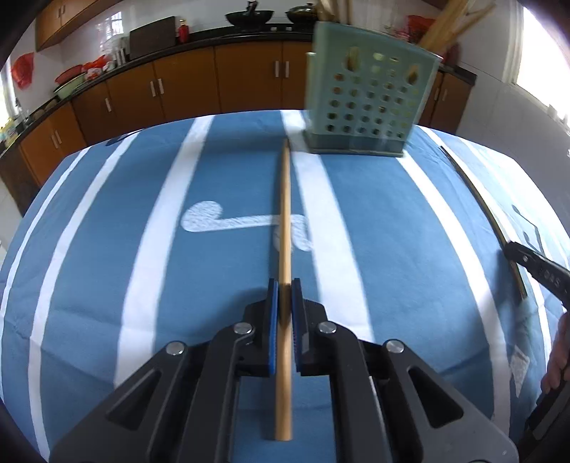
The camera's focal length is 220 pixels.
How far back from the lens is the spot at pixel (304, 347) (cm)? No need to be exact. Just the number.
7
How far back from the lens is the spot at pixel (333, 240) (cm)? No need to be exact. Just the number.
15
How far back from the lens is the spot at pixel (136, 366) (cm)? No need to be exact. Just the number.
9
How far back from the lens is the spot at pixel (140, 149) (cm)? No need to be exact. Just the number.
24
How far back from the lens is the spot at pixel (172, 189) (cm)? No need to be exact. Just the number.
18
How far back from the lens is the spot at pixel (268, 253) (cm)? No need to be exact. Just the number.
15
